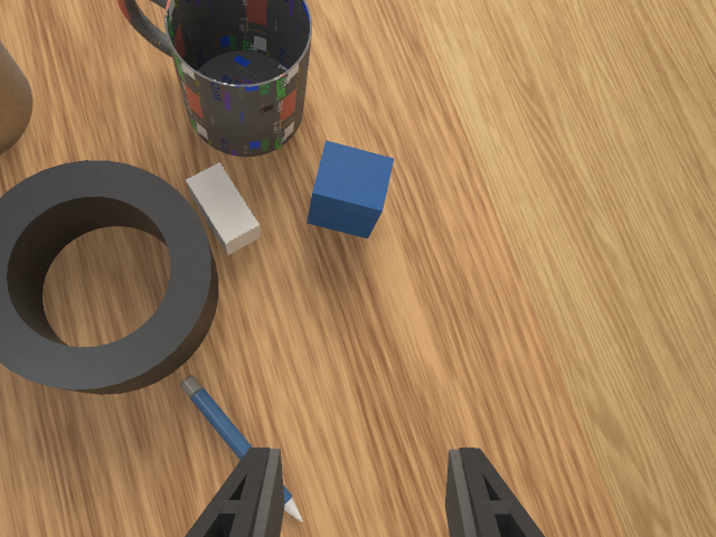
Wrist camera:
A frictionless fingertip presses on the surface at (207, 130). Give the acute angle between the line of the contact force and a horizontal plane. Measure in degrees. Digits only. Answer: 0
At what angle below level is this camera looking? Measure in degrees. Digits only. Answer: 74
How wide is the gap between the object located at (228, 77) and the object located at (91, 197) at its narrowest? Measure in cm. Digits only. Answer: 5
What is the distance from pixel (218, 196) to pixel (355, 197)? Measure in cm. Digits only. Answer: 8
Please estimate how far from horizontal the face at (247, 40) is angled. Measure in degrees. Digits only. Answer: 90
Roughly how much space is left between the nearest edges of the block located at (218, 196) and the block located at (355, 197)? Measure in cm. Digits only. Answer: 3
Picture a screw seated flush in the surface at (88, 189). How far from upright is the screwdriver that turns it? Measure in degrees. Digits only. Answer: 0
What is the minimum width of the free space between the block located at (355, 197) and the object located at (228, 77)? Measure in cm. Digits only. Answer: 3
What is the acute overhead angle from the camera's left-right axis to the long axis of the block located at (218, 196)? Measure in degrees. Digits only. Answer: 57
